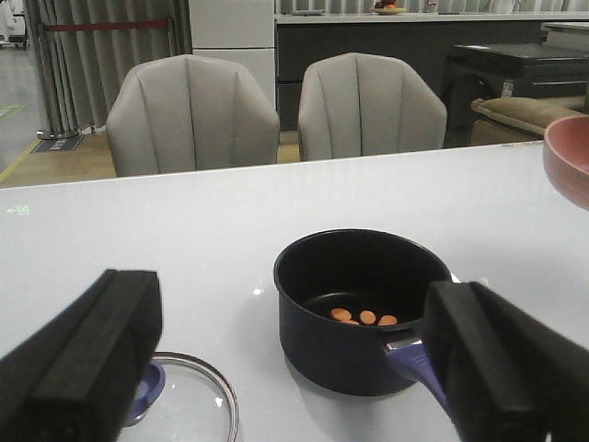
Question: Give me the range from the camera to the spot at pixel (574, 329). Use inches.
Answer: 19.1 inches.

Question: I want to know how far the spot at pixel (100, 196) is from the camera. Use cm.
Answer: 81.4 centimeters.

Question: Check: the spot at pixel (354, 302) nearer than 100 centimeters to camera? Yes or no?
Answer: Yes.

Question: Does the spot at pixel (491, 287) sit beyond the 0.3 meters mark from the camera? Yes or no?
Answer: Yes.

